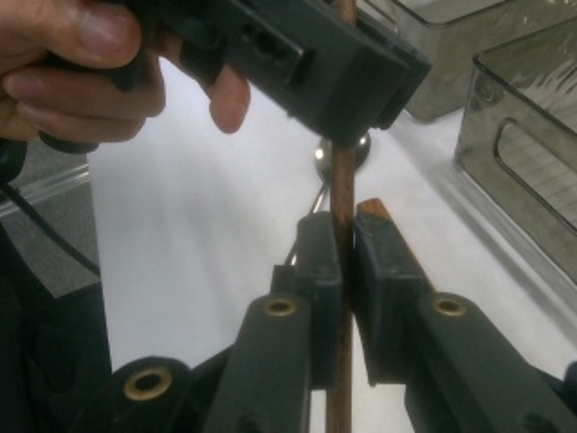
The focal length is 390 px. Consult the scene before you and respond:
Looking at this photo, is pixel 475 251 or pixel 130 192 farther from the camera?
pixel 130 192

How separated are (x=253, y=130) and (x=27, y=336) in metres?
0.23

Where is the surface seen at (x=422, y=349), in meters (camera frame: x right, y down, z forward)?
(0.022, 0.022, 0.062)

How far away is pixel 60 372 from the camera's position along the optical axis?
0.28 meters

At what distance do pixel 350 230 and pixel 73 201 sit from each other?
53.94 inches

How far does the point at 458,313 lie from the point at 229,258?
19.3 cm

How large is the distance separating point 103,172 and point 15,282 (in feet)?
0.63

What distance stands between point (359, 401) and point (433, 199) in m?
0.13

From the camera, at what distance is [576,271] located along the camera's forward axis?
0.19m

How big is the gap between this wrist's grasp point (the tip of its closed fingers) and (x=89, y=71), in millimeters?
121

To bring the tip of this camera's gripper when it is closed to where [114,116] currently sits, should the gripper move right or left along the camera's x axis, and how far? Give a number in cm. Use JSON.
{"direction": "left", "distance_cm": 8.9}

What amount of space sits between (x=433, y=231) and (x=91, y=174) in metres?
0.26

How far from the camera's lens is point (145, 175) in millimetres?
301

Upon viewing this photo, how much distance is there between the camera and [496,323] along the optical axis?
0.20 meters

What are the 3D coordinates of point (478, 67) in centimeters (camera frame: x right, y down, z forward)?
(10.0, -7.8, 20.0)

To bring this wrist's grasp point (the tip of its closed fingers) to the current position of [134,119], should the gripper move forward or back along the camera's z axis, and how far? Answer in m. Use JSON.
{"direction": "forward", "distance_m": 0.068}

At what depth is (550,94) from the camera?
0.26 metres

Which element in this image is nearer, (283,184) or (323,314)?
(323,314)

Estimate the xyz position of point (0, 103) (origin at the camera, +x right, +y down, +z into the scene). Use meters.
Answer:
(-0.124, -0.049, 0.175)

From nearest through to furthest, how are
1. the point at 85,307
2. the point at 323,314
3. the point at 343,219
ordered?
the point at 323,314, the point at 343,219, the point at 85,307

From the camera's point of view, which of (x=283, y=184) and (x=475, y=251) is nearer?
(x=475, y=251)

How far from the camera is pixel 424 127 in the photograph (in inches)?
11.32

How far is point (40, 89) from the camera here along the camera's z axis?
0.15 metres

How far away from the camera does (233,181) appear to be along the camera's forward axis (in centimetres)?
28.4

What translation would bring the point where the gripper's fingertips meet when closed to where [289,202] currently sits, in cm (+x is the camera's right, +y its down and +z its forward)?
(-1.3, -1.6, 15.2)

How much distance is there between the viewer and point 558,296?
0.20 meters

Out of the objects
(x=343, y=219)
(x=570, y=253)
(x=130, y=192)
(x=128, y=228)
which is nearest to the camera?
(x=343, y=219)
